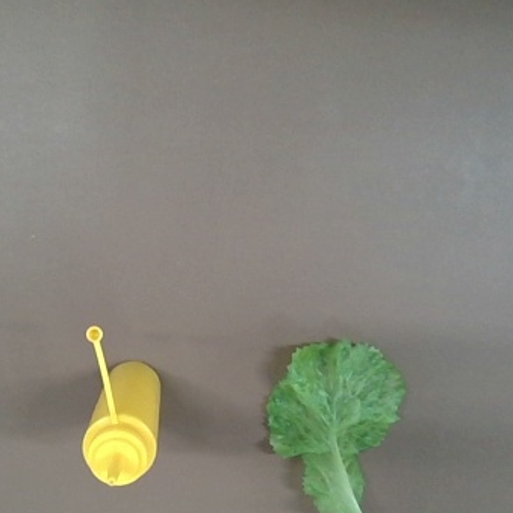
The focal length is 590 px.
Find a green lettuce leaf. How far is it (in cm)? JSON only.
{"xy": [333, 407], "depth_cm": 50.0}
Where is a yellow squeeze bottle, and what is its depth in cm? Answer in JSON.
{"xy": [124, 422], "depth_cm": 37.5}
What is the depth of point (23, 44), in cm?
45.2
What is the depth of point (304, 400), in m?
0.496
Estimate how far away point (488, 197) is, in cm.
48.1
